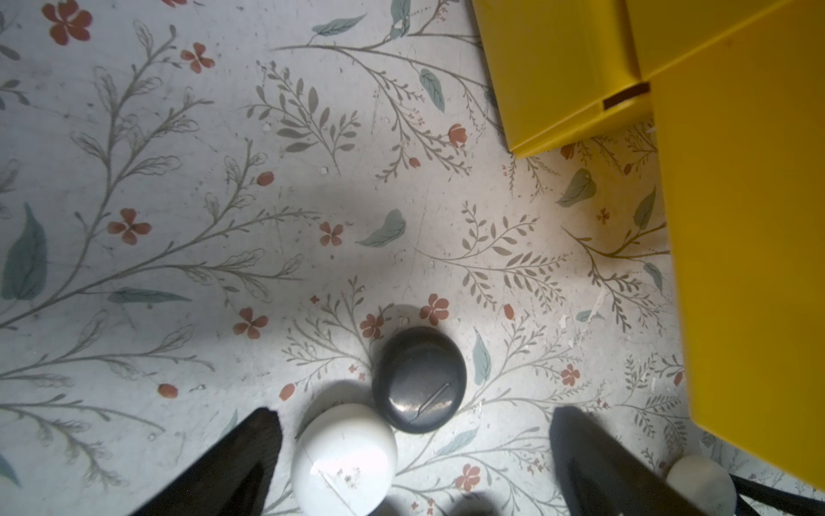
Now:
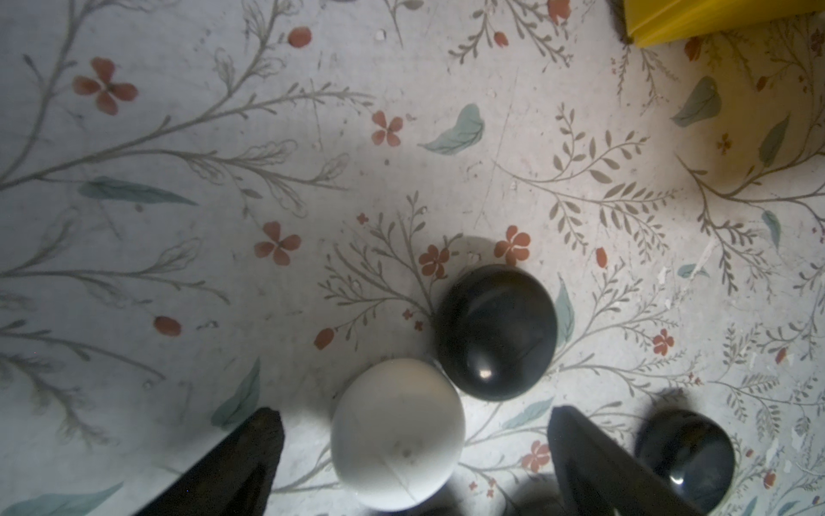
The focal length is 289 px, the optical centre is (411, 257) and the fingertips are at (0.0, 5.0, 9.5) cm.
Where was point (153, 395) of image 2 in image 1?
[155, 444]
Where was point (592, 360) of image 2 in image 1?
[509, 394]
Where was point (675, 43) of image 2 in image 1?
[552, 150]
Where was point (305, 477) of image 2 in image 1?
[274, 503]
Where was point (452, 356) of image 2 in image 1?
[382, 401]
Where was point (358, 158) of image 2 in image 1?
[310, 257]
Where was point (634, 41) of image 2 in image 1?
[517, 154]
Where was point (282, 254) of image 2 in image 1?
[254, 331]
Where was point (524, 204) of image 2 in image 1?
[442, 277]
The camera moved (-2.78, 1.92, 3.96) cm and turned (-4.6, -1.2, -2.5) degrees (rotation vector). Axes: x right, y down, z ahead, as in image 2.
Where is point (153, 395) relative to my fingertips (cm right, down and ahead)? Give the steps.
In image 1: (155, 444)
Lens distortion: small
Without the rotation = (155, 444) rotated by (4.6, 1.2, 2.5) degrees = (170, 399)
Parallax in x = 170 − 153 = 17 px
Pixels from centre = 170 − 411 = -241 px
Depth = (focal length × move right − pixels from centre × move ahead) / parallax = (289 × (-2.78) − (-241) × 3.96) / 17 = (-803.42 − (-954.36)) / 17 = 150.94 / 17 = 8.9 cm
Right of the camera ≈ -8.0 cm
Down from the camera ≈ 4.0 cm
Offset = (right, down, depth) − fingertips = (-8.0, 4.0, 8.9) − (0.0, 5.0, 9.5) = (-8.0, -1.0, -0.6) cm
Is that point where the fingertips would close? no
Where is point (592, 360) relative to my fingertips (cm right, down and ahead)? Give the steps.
In image 1: (509, 394)
Lens distortion: small
Without the rotation = (509, 394) rotated by (4.6, 1.2, 2.5) degrees = (507, 372)
Parallax in x = 507 − 592 = -85 px
Pixels from centre = 507 − 411 = 96 px
Depth = (focal length × move right − pixels from centre × move ahead) / parallax = (289 × (-2.78) − 96 × 3.96) / (-85) = (-803.42 − 380.16) / (-85) = -1183.58 / (-85) = 13.9 cm
Right of the camera ≈ 8.7 cm
Down from the camera ≈ 4.6 cm
Offset = (right, down, depth) − fingertips = (8.7, 4.6, 13.9) − (0.0, 5.0, 9.5) = (8.7, -0.4, 4.4) cm
Is that point where the fingertips would close? no
